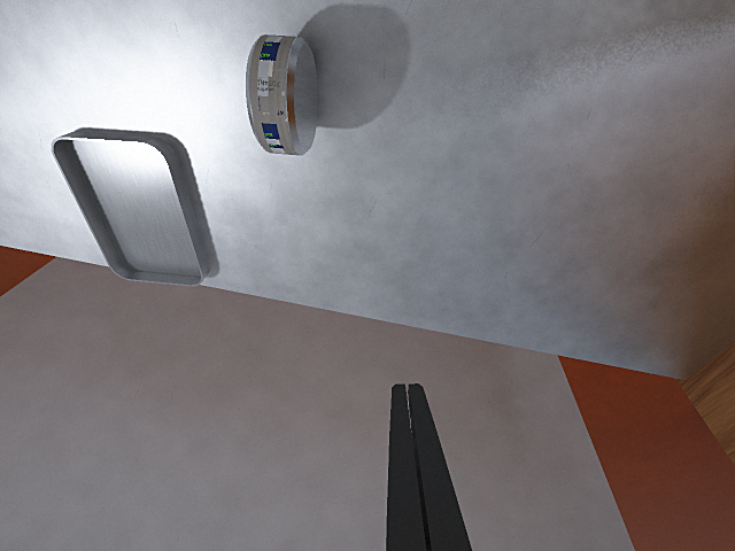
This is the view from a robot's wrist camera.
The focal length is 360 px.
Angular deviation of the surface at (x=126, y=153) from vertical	90 degrees
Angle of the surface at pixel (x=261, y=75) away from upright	59 degrees
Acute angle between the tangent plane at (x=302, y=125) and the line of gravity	0 degrees
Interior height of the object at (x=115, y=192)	1.7 cm
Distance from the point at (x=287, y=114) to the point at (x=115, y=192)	27.6 cm
